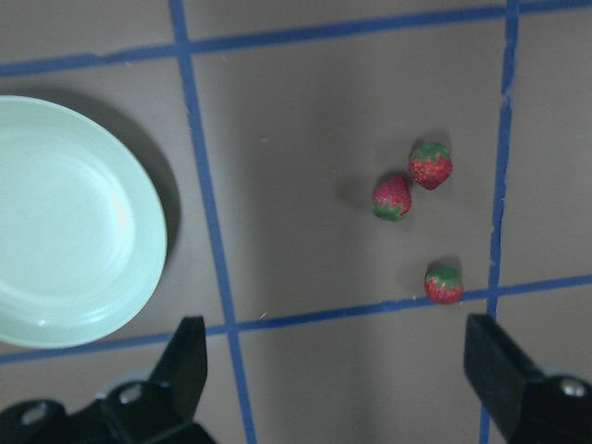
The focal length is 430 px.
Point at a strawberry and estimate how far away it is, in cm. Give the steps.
Pixel: (430, 164)
Endpoints: (414, 180), (446, 148)
Span in pixels = √((446 − 414)² + (180 − 148)²) = 45 px
True span ≈ 3.3 cm
Distance = focal length × true span / span in pixels = 430 × 3.3 / 45 = 31.5 cm
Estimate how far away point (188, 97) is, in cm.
31.9
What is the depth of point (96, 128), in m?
0.300
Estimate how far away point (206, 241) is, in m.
0.359
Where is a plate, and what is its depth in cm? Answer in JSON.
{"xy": [83, 227], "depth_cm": 34.1}
